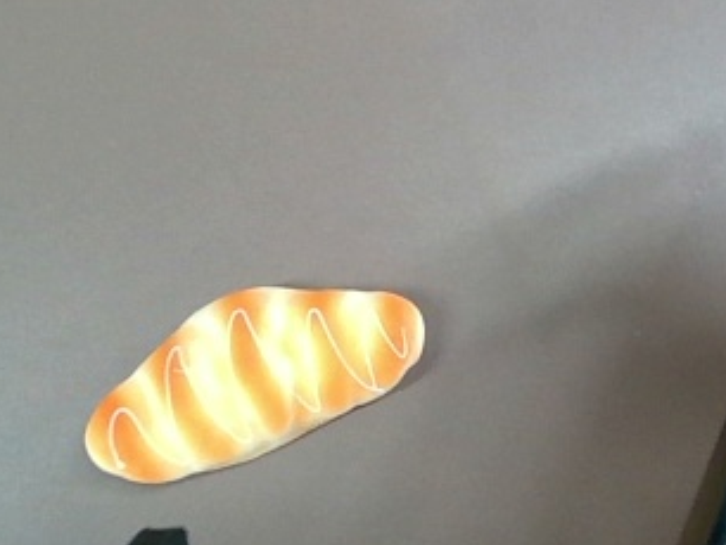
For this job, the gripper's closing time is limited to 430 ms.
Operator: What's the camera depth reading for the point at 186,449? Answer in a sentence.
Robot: The distance between the camera and the point at 186,449 comes out to 37.3 cm.
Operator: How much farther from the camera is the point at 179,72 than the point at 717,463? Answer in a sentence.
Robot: The point at 179,72 is more remote from the camera than the point at 717,463 by 26.4 cm.
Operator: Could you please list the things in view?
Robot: Bread-shaped item, grey surface, black tip at the bottom edge
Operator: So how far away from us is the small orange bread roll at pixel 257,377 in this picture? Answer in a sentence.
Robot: The photo places the small orange bread roll at pixel 257,377 at a depth of 37.0 cm.
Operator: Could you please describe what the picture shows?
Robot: An orange and pale yellow bread-shaped item with a white squiggly line on top lies on a plain grey surface, with a soft shadow to the right.
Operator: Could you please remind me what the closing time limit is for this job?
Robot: 430 ms
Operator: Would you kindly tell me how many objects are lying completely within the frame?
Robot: One
